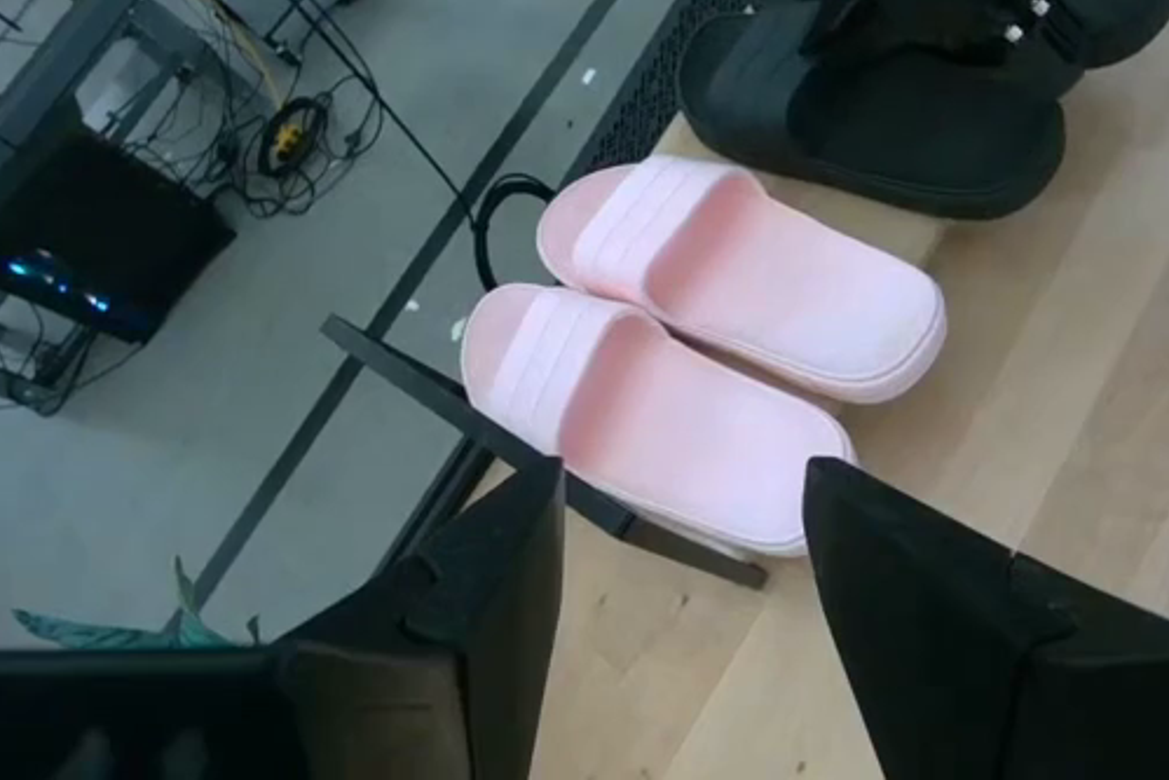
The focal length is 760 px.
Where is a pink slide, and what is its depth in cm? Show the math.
Location: (666, 233)
Opposite edges: (713, 345), (776, 201)
Span in the image = √((776 − 713)² + (345 − 201)²) = 157 px
Physical span ≈ 9.0 cm
Distance from the camera = focal length × physical span ÷ span in the image = 760 × 9.0 ÷ 157 = 43.6 cm
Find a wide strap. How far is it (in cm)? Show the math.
Location: (671, 183)
Opposite edges: (592, 291), (708, 162)
Span in the image = √((708 − 592)² + (291 − 162)²) = 173 px
Physical span ≈ 9.6 cm
Distance from the camera = focal length × physical span ÷ span in the image = 760 × 9.6 ÷ 173 = 42.2 cm
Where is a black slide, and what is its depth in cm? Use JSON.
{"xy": [900, 127], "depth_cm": 41.1}
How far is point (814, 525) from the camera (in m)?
0.102
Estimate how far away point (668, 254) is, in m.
0.405
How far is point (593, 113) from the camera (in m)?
1.851
